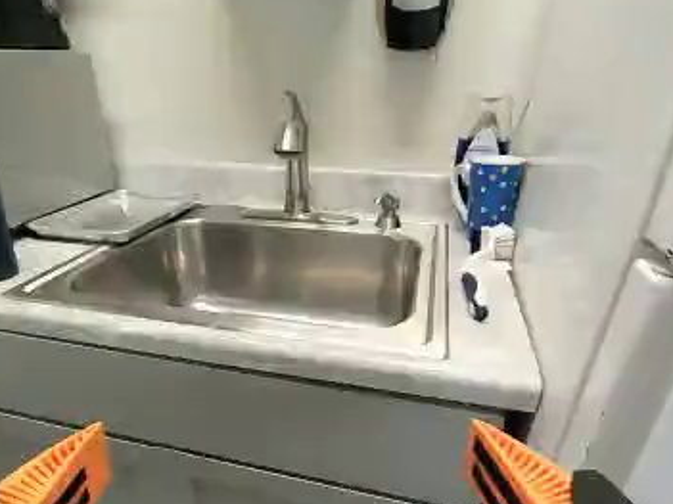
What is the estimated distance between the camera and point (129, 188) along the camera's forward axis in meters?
1.105

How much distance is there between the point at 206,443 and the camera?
569mm

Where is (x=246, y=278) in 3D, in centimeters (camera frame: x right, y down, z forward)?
(-19.4, 5.8, 96.4)

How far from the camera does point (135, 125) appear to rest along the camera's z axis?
3.555 ft

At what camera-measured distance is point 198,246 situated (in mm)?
965

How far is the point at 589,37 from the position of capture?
54.5 centimetres

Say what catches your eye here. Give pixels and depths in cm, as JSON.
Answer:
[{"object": "shallow tray", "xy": [114, 213], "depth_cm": 97.3}, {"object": "brush", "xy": [470, 294], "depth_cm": 63.2}, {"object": "blue dotted cup", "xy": [493, 194], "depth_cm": 81.1}, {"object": "steel sink", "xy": [261, 271], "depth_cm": 95.4}]

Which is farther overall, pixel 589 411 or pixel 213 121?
pixel 213 121

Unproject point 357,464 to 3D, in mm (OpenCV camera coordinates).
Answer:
(27, 263, 534)

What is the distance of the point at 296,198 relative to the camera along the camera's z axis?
3.170 ft

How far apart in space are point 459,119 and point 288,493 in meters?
0.759

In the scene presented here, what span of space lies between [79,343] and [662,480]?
614 mm

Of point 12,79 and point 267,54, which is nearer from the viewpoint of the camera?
point 12,79

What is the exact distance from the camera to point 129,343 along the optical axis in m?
0.540

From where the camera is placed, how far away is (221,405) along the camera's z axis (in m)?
0.543

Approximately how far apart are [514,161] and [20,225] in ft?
2.909

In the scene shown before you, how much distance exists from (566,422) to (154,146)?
3.358 feet

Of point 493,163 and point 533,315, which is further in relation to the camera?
point 493,163
